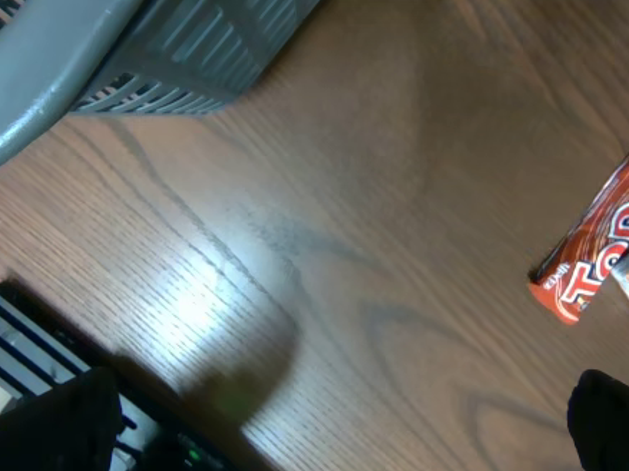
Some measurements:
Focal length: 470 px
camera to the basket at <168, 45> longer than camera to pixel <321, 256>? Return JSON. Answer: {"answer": false}
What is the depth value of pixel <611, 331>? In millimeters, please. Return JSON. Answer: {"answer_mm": 360}
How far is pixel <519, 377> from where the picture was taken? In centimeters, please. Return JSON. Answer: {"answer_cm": 37.0}
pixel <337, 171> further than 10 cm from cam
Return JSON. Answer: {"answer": true}
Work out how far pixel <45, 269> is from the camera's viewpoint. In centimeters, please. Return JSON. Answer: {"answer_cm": 38.4}
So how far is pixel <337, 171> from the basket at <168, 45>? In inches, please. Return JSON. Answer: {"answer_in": 7.7}
